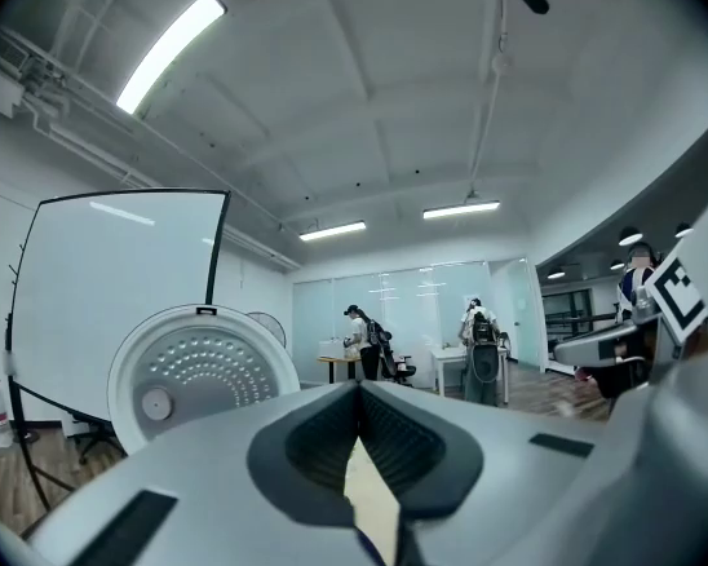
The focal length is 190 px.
Can you see whether the lid at x=200, y=372 or the surface at x=292, y=337 is farther from the camera?
The surface at x=292, y=337

Seen from the camera, which is farther off, the surface at x=451, y=118 or the surface at x=415, y=211?
The surface at x=415, y=211

Going by depth from the camera, is the surface at x=194, y=138 the nearer one relative to the surface at x=374, y=247? Answer yes or no.
Yes

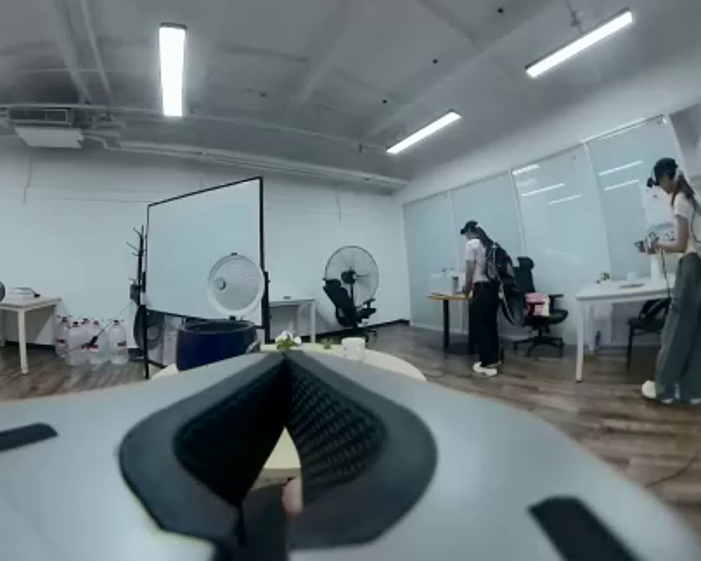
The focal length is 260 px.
Can you see whether the cooker at x=217, y=343 or the surface at x=393, y=163 is farther from the camera?
The surface at x=393, y=163

Seen from the camera, which is farther off, the surface at x=402, y=279 or the surface at x=137, y=66?
The surface at x=402, y=279

Going by depth from the camera, is the surface at x=452, y=70 the nearer one relative to the surface at x=362, y=222? Answer yes or no.
Yes

